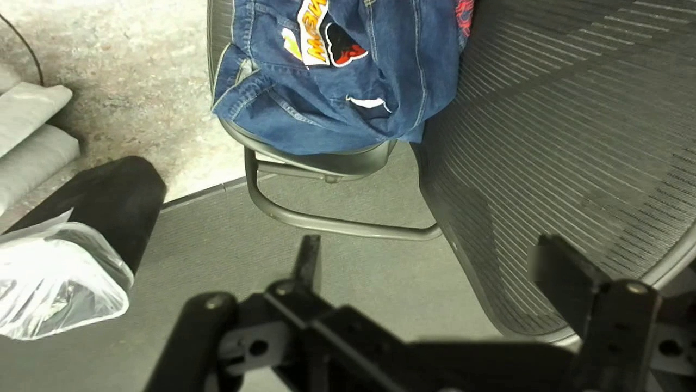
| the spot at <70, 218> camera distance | 40.0 in |
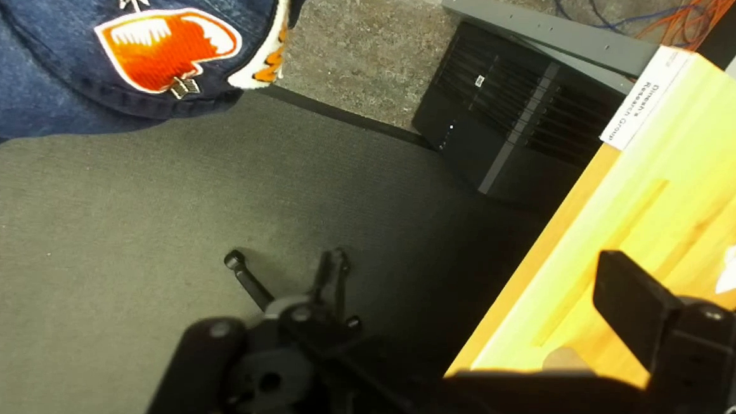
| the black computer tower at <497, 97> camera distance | 43.4 in |
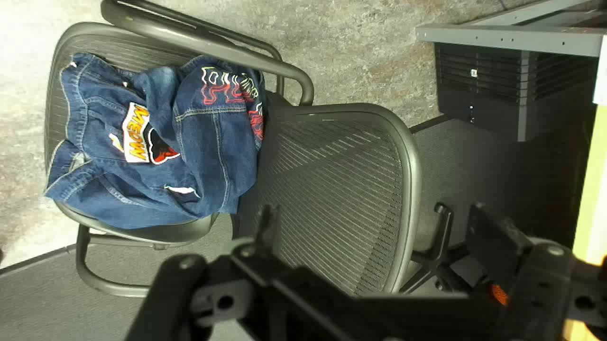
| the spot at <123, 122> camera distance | 28.6 in |
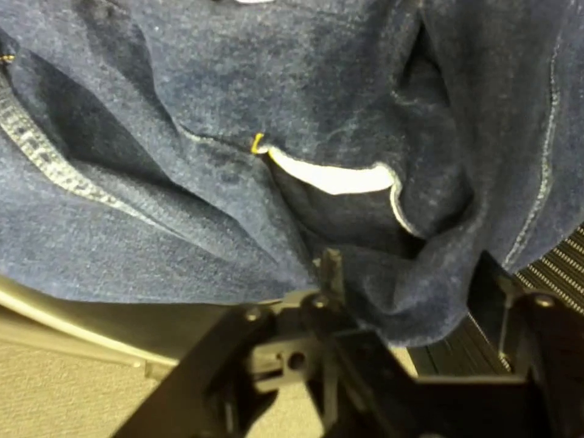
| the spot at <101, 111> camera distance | 9.3 in |
